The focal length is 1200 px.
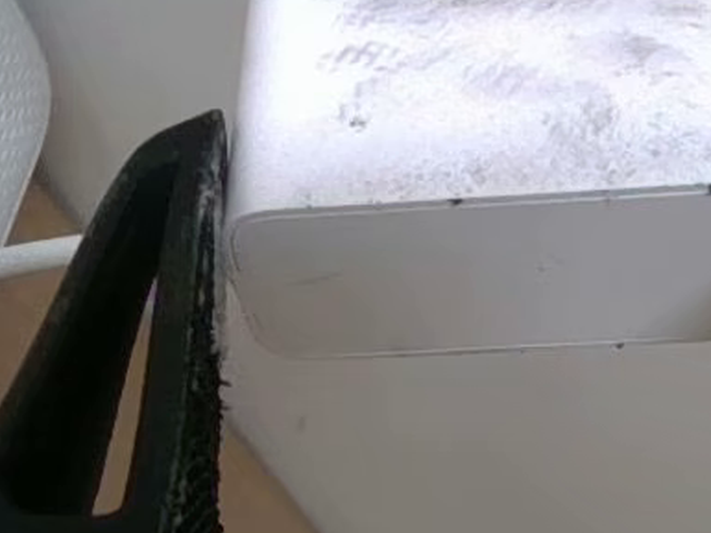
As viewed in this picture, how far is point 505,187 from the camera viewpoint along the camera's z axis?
11.9cm

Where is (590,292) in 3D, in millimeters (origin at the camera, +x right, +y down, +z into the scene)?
(25, 3, 130)

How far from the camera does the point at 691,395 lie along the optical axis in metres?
0.440

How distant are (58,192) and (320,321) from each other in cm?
23.3

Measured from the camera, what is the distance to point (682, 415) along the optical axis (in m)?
0.459

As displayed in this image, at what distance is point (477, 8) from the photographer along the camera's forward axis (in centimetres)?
13.3

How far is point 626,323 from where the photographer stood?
13.4 centimetres

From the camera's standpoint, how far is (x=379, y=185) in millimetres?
121

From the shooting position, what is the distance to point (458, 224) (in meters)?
0.122

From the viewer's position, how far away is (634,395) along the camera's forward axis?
0.446 meters

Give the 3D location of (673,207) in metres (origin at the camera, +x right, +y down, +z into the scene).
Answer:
(0.032, -0.006, 0.119)

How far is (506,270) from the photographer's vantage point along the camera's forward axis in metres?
0.127

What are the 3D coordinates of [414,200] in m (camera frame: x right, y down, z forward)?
(0.006, -0.007, 0.120)
